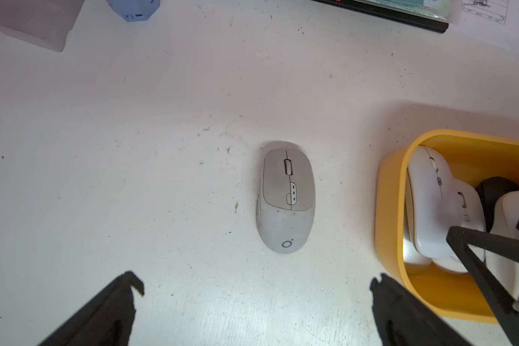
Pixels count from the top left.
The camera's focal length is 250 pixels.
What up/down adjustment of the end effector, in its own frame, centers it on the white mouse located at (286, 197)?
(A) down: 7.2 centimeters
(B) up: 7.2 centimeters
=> A
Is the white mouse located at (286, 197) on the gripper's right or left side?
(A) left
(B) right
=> B
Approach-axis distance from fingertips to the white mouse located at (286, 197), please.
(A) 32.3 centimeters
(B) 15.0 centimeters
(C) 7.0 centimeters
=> B
